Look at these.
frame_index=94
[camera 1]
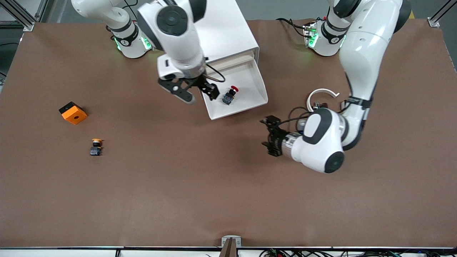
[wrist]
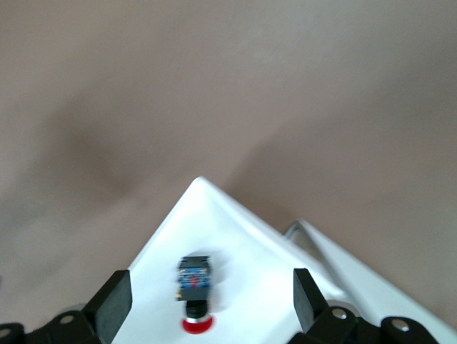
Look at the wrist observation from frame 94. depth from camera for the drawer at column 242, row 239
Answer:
33.0 cm
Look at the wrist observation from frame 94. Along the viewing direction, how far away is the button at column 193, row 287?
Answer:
30.7 cm
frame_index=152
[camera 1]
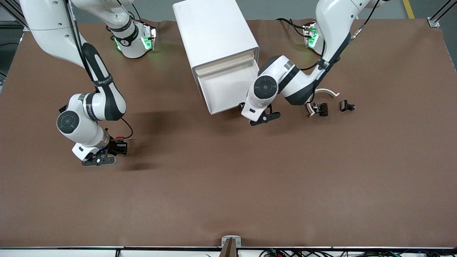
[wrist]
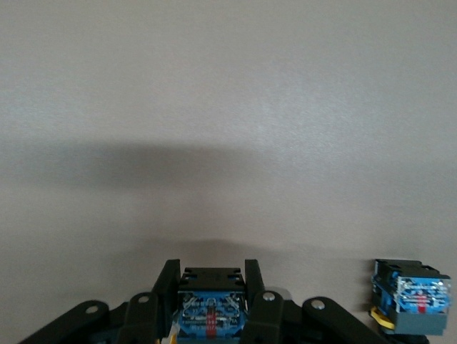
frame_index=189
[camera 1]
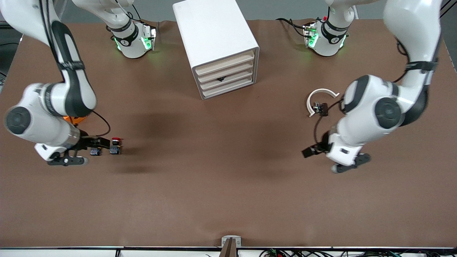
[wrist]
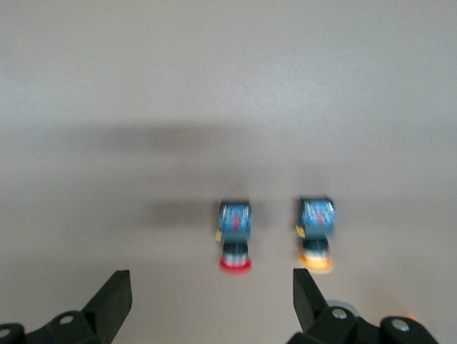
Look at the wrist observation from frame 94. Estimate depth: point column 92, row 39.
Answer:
40.9 cm
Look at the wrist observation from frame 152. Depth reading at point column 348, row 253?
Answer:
19.4 cm
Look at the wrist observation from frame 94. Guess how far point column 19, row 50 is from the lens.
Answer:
41.2 cm
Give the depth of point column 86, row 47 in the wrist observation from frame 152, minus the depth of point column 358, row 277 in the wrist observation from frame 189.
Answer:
-16.5 cm
